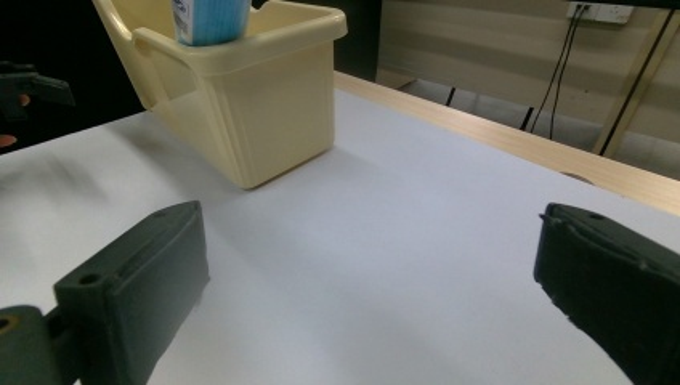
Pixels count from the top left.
[request] Can you see whether the point at 565,251 or the point at 478,310 is farther from the camera?
[reply] point at 478,310
[request] Point to the bin.
[reply] 249,97
[request] Can you tell how far the point at 376,316 is from the camera? In inches, please. Digits only.
[reply] 9.9
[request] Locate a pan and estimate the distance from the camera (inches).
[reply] Not in the image.
